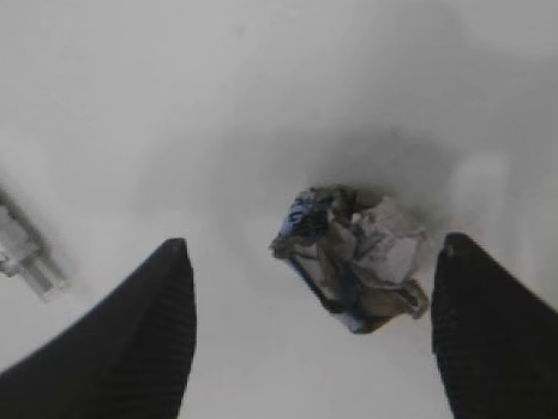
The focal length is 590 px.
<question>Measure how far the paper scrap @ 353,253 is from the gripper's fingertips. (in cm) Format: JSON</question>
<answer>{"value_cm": 1.2}</answer>
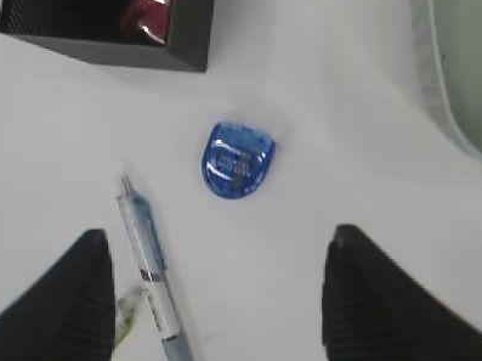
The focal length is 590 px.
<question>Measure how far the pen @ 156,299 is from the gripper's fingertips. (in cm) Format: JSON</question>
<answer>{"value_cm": 22.8}</answer>
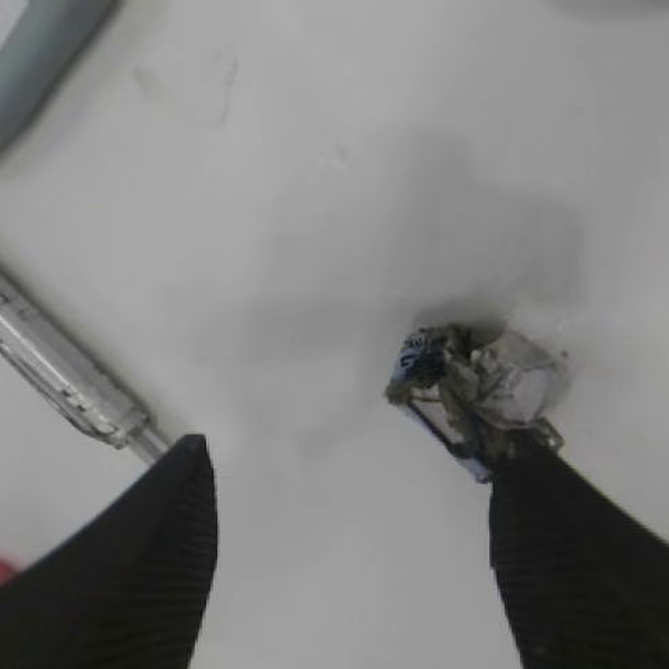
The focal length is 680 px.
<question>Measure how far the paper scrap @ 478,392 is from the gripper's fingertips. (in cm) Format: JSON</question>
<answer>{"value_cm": 3.5}</answer>
